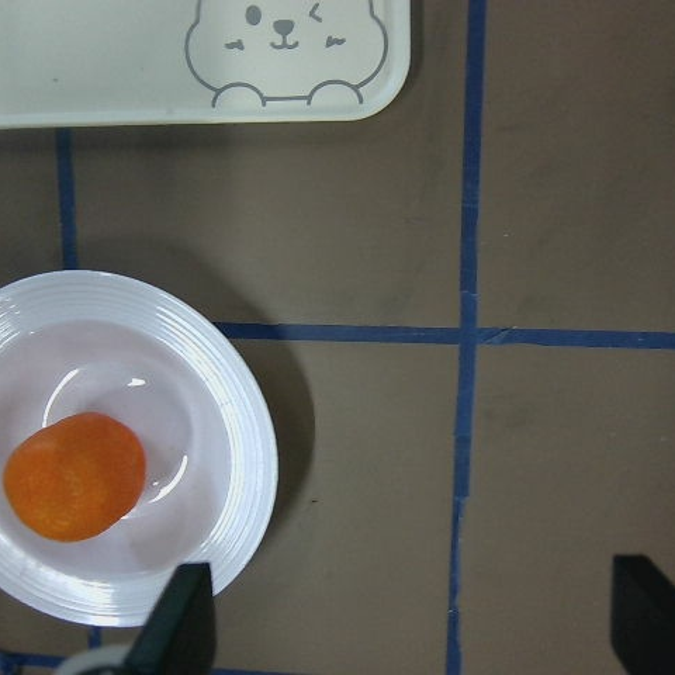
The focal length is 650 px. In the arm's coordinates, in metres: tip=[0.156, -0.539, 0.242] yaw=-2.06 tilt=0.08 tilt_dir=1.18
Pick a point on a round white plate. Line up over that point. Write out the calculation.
Round white plate: at (58, 345)
Going straight down, the gripper lands at: (412, 392)
Gap right in the picture ~ -0.215 m
Gap up in the picture ~ 0.033 m
Picture right, in the arm's axes = (cos(yaw), sin(yaw)) = (cos(-2.06), sin(-2.06)) = (-0.470, -0.883)
Picture up, in the arm's axes = (-sin(yaw), cos(yaw)) = (0.883, -0.470)
Move = gap right * picture right + gap up * picture up = -0.215 * (-0.470, -0.883) + 0.033 * (0.883, -0.470) = (0.130, 0.174) m
Goal = tip + move = (0.156, -0.539) + (0.130, 0.174) = (0.286, -0.365) m
Distance to move = sqrt(0.130**2 + 0.174**2) = 0.217 m
Lined up before the move (within 0.02 m)? 0.217 >= 0.02, so no
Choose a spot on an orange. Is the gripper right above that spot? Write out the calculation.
Orange: at (73, 477)
Going straight down, the gripper lands at: (412, 392)
Gap right in the picture ~ -0.184 m
Gap up in the picture ~ -0.035 m
Picture right, in the arm's axes = (cos(yaw), sin(yaw)) = (cos(-2.06), sin(-2.06)) = (-0.470, -0.883)
Picture up, in the arm's axes = (-sin(yaw), cos(yaw)) = (0.883, -0.470)
Move = gap right * picture right + gap up * picture up = -0.184 * (-0.470, -0.883) + (-0.035) * (0.883, -0.470) = (0.056, 0.179) m
Goal = tip + move = (0.156, -0.539) + (0.056, 0.179) = (0.212, -0.360) m
Distance to move = sqrt(0.056**2 + 0.179**2) = 0.188 m
Lined up (within 0.02 m)? 0.188 >= 0.02, so no
